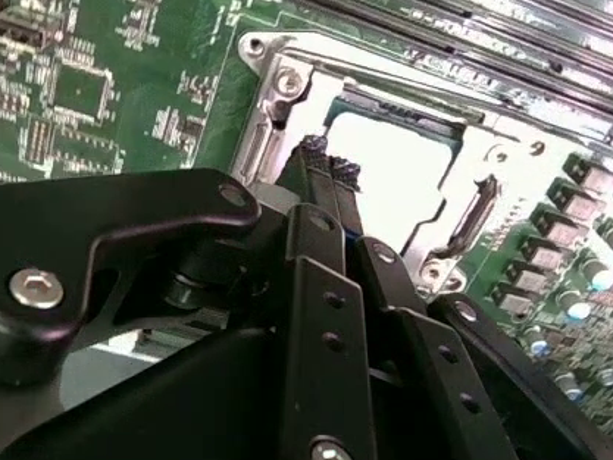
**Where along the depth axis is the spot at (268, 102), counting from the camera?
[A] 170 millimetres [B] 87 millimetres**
[A] 170 millimetres

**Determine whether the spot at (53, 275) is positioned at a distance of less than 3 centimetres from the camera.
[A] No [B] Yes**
[A] No

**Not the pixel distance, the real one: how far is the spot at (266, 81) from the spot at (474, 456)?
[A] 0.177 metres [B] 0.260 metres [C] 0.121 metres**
[C] 0.121 metres

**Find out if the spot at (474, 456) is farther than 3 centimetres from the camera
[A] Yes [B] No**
[A] Yes

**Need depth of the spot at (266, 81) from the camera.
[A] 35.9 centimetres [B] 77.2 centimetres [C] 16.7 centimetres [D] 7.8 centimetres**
[C] 16.7 centimetres

